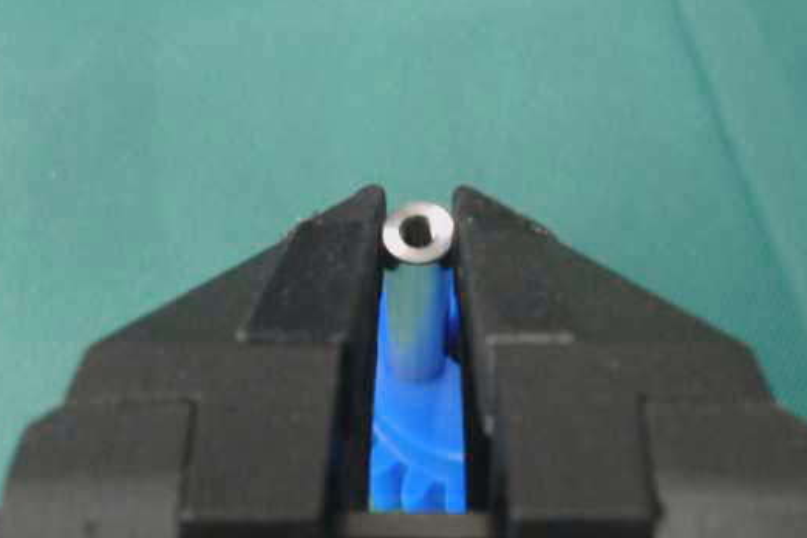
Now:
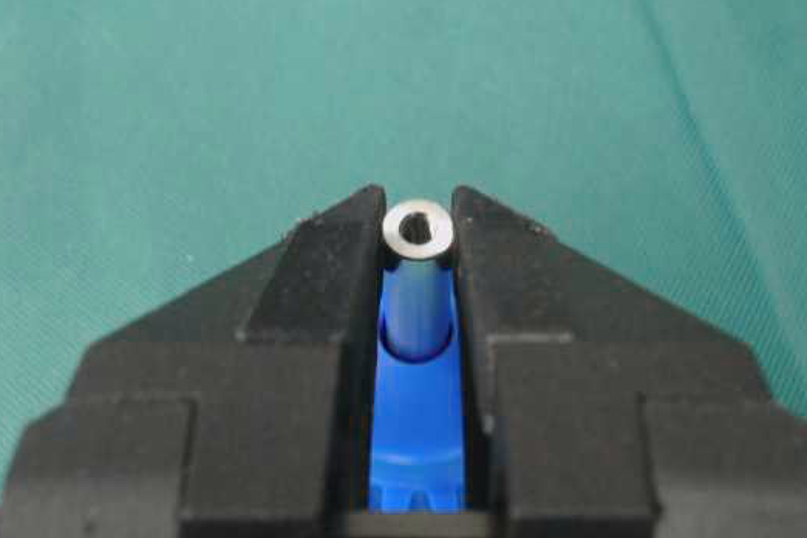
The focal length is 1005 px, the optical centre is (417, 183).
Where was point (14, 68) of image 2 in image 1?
[92, 86]
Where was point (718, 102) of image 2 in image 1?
[753, 124]
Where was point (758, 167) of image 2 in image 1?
[790, 187]
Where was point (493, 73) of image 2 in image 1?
[540, 94]
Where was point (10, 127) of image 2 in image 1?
[89, 142]
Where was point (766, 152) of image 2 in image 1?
[798, 172]
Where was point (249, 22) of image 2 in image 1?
[310, 44]
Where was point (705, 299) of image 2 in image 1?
[739, 311]
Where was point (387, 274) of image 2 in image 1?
moved
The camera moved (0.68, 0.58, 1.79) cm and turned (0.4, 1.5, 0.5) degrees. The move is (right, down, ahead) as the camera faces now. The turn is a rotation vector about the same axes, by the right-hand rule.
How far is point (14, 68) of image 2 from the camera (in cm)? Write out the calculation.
Match in image 1: (92, 86)
Lens distortion: small
Corrected for the turn = (92, 86) rotated by (-0.4, -1.5, -0.5) degrees = (62, 95)
Shift in x = 62 - 14 = 48 px
Pixels from centre = 62 - 417 = -355 px
Depth = (focal length * move right - pixels from centre * move ahead) / shift = (1005 * 0.68 - (-355) * 1.79) / 48 = (683.4 - (-635.45)) / 48 = 1318.85 / 48 = 27.5 cm
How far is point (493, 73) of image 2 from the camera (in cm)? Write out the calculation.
Match in image 1: (540, 94)
Lens distortion: small
Corrected for the turn = (540, 94) rotated by (-0.4, -1.5, -0.5) degrees = (513, 100)
Shift in y = 100 - 73 = 27 px
Pixels from centre = 100 - 183 = -83 px
Depth = (focal length * move down - pixels from centre * move ahead) / shift = (1005 * 0.58 - (-83) * 1.79) / 27 = (582.9 - (-148.57)) / 27 = 731.47 / 27 = 27.1 cm
